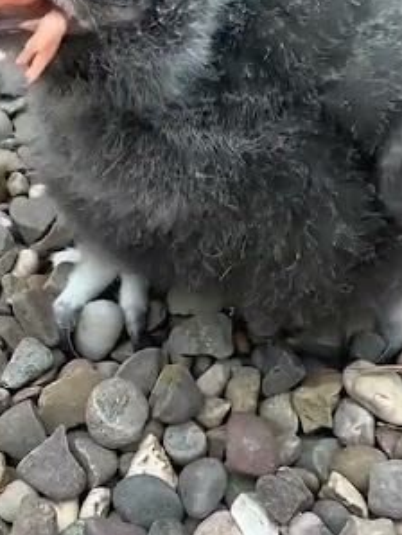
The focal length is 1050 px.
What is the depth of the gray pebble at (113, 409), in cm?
36.3
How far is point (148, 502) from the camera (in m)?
0.35
